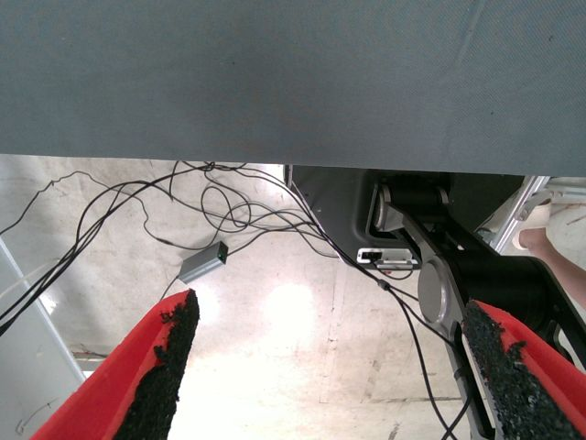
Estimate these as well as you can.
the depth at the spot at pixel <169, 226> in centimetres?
138.8

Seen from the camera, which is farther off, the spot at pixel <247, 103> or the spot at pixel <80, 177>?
spot at pixel <80, 177>

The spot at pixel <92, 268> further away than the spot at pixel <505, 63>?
yes

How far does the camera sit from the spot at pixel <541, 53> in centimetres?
19.6

